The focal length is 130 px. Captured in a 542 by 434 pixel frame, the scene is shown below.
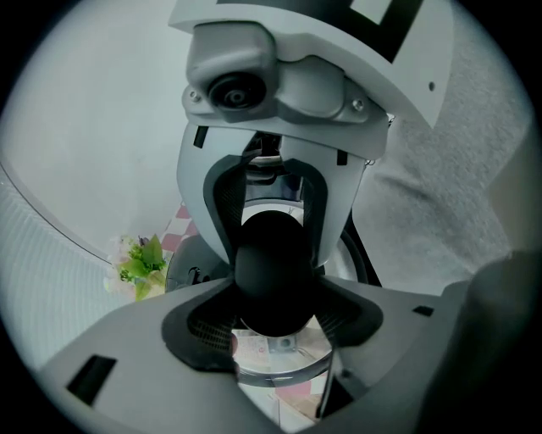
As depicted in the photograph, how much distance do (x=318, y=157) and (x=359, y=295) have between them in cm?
7.9

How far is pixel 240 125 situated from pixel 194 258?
13.8 centimetres

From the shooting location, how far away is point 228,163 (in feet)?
0.252

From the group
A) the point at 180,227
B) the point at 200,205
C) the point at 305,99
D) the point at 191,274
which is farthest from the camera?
the point at 180,227

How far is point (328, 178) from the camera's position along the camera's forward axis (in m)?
0.079

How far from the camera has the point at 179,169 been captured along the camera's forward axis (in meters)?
0.081

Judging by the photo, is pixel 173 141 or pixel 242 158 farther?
pixel 173 141

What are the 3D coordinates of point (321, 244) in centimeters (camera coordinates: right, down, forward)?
(4.3, 2.6, 10.5)

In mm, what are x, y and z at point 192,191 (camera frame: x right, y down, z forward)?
(-61, -18, 88)

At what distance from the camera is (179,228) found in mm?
416

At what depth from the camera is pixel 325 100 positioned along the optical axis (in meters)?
0.042

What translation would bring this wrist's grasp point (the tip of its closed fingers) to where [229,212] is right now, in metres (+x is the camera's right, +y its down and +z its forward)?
(-0.045, -0.056, 0.000)

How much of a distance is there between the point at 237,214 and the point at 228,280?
2.27 inches

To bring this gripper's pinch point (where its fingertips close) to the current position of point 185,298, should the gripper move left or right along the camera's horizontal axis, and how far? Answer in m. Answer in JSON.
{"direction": "left", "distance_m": 0.046}

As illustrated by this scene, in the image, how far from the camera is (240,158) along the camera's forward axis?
0.075m

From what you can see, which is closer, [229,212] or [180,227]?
[229,212]

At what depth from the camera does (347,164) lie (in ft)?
0.242

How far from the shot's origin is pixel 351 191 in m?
0.083

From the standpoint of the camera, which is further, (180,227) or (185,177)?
(180,227)

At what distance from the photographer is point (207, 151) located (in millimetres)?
72

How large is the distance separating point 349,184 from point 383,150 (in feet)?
0.106

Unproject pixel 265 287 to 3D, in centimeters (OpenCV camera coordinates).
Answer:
(-0.4, 4.8, 7.7)

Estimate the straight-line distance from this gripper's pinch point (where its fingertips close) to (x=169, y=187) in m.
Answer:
0.752

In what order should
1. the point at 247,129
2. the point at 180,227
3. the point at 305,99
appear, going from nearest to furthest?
the point at 305,99, the point at 247,129, the point at 180,227

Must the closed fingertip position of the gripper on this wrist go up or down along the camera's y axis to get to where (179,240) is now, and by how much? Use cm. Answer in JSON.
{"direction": "down", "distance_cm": 3.6}

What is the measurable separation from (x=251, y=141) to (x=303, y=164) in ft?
0.115

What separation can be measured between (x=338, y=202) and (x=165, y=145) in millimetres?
699
